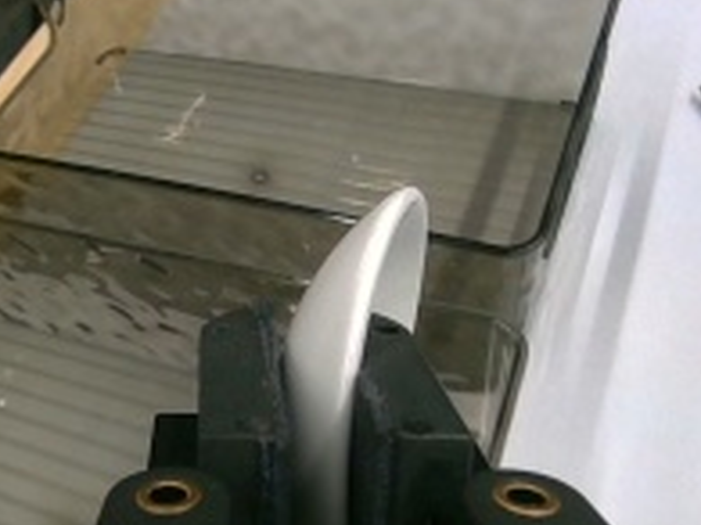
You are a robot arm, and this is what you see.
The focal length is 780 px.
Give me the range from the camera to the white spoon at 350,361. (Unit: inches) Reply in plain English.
It's 3.7 in away.

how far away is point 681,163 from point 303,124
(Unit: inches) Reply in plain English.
Just about 6.3 in.

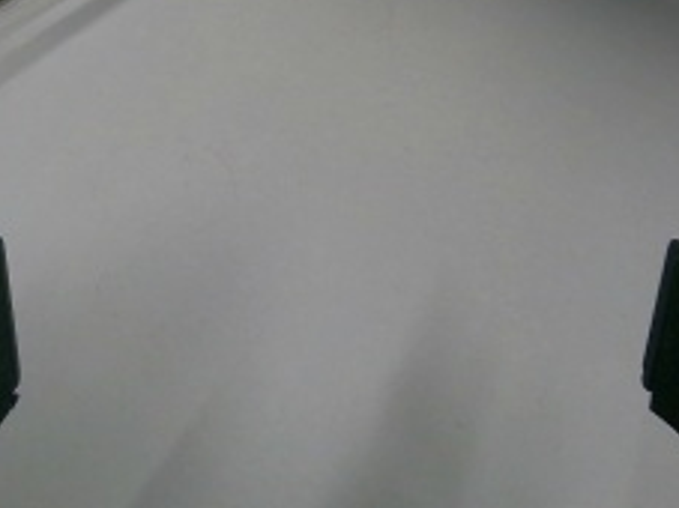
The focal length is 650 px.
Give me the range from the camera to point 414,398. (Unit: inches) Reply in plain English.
It's 6.0 in away.

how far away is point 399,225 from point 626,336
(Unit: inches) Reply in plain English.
Just about 2.5 in.

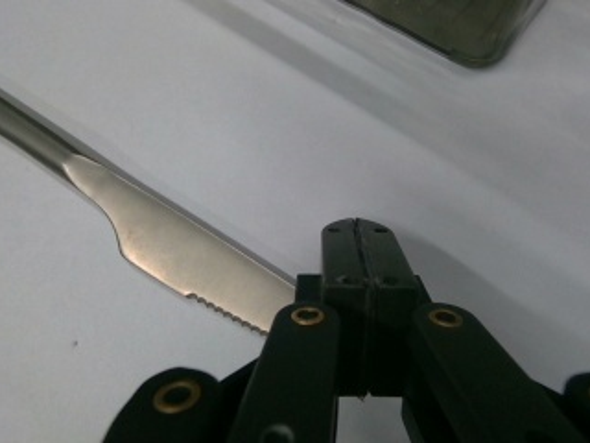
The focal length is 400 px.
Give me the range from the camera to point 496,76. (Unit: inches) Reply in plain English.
It's 4.8 in away.

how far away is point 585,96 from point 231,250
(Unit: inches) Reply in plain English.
Just about 4.5 in.

